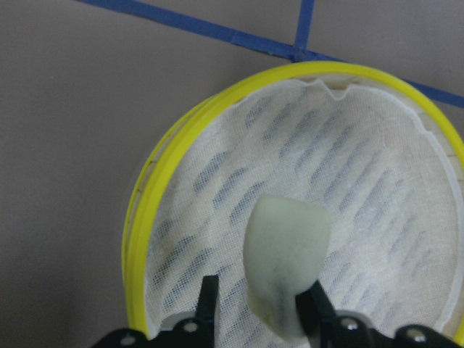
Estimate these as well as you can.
How wide is the bun, for grasping purposes? Answer in inches. Answer in a sentence.
Width-wise, the bun comes in at 1.4 inches.
How far off is the bun from whoever took this picture? Answer in inches. Answer in a sentence.
The bun is at a depth of 6.1 inches.
What's your best estimate of how long the bun is? Answer in inches. Answer in a sentence.
The estimated length of the bun is 2.4 inches.
